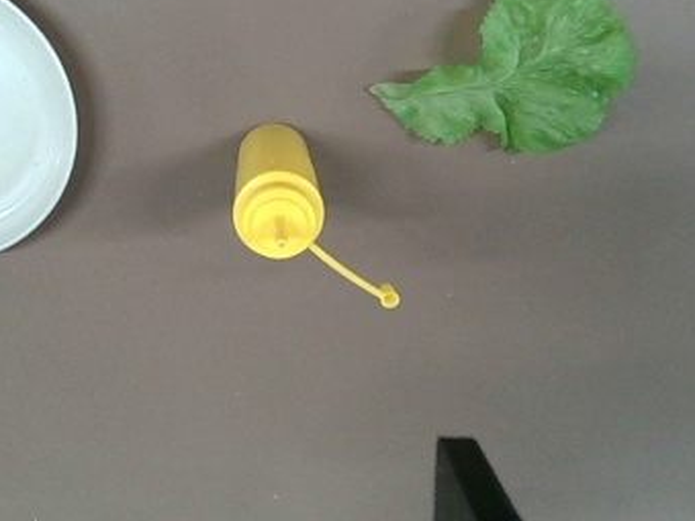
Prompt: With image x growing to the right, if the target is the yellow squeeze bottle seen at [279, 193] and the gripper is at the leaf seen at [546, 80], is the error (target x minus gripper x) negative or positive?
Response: negative

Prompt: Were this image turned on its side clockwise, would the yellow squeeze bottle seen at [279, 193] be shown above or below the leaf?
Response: above

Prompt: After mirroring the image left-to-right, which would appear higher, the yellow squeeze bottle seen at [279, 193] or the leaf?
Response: the leaf

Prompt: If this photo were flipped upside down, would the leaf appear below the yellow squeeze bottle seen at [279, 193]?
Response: yes

